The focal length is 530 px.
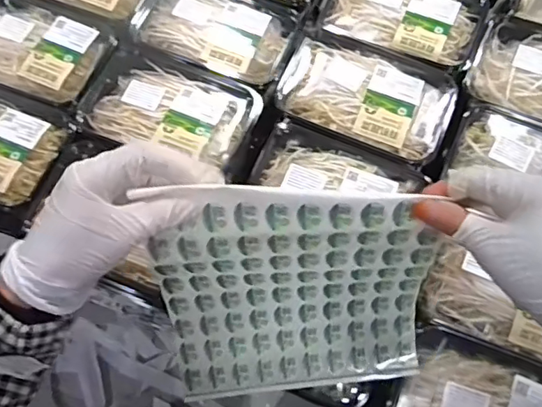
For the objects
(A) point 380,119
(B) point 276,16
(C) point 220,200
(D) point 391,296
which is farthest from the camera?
(B) point 276,16

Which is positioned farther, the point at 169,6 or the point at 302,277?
the point at 169,6

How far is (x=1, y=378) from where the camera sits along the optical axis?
0.358 meters

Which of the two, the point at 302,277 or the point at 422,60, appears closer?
the point at 302,277

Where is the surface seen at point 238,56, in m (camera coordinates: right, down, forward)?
(-0.038, -0.173, 0.624)

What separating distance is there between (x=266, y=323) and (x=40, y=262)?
8.01 inches

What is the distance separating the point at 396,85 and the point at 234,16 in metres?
0.215

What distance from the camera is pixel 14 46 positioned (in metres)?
0.644

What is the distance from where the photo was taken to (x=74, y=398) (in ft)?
5.054

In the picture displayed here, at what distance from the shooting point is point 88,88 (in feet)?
2.012

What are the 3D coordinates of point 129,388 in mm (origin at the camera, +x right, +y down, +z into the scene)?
(-407, 531, 1551)

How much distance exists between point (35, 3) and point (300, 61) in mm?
350

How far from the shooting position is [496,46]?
628mm

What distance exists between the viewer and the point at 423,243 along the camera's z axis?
1.250 feet

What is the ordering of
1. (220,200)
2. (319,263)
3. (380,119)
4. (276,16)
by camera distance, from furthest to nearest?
1. (276,16)
2. (380,119)
3. (319,263)
4. (220,200)

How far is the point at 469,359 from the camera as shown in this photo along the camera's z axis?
19.40 inches

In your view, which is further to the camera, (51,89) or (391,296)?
(51,89)

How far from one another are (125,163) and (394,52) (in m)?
0.392

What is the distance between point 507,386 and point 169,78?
478mm

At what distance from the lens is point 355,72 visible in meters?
0.593

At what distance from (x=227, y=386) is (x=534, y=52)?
0.499 metres

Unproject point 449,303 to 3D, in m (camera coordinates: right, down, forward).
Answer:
(0.179, 0.100, 0.530)

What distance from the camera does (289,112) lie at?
59.3 centimetres
